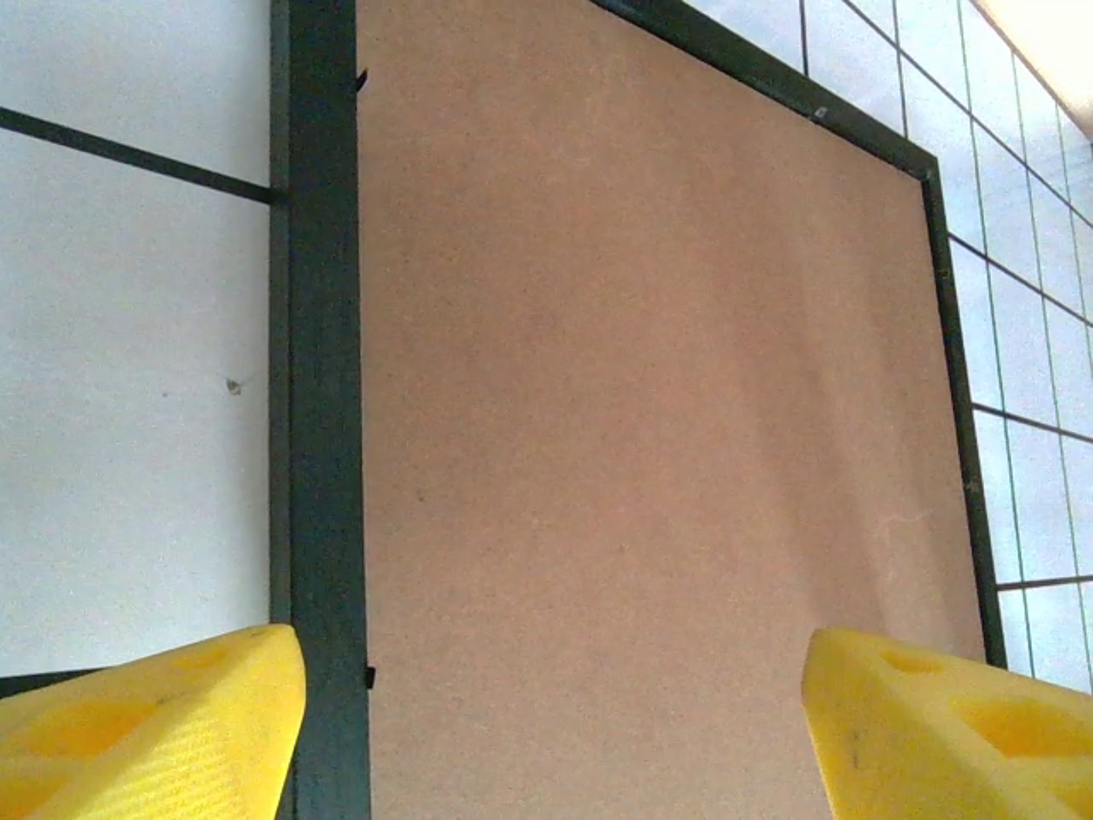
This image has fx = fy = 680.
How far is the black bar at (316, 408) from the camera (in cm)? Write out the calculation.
Actual size ≈ 1.9 cm
Edge pixels: (271, 410), (361, 408)
Size in the image = sqrt((361 - 271)^2 + (410 - 408)^2) = 90 px
Distance = focal length * actual size / size in the image = 680 * 1.9 / 90 = 14.4 cm
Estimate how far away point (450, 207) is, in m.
0.179
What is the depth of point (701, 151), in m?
0.242
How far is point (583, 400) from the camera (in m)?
0.199
